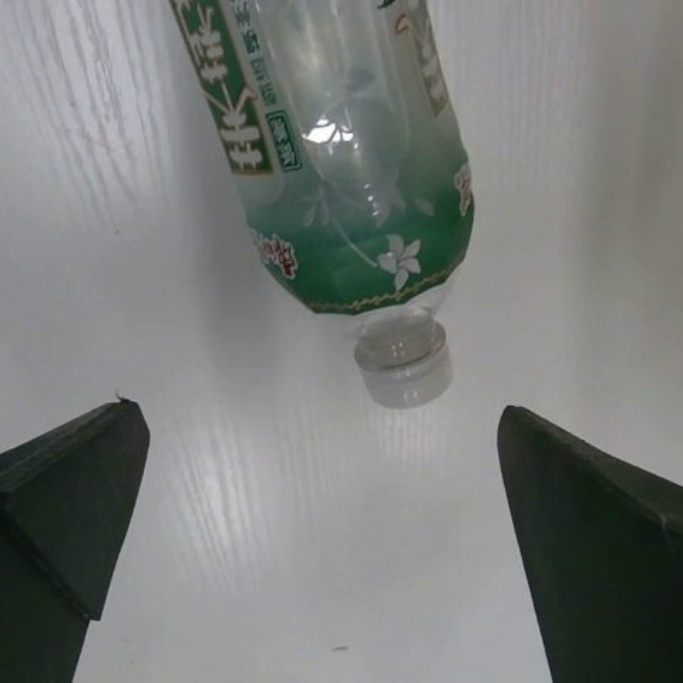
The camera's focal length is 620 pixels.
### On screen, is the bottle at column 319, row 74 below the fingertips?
No.

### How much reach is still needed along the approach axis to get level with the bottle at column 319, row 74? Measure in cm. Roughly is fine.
About 5 cm along the axis.

